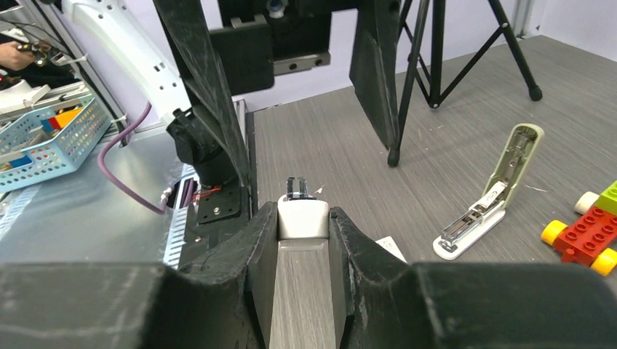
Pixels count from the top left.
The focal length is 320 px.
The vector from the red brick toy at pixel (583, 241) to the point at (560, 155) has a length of 0.177 meters.
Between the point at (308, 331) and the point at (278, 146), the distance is 0.361 meters.
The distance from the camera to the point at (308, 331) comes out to 0.333 meters.
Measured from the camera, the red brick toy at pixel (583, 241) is 0.315 meters away.
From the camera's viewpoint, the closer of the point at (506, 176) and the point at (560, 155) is the point at (506, 176).
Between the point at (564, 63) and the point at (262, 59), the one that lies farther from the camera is the point at (564, 63).
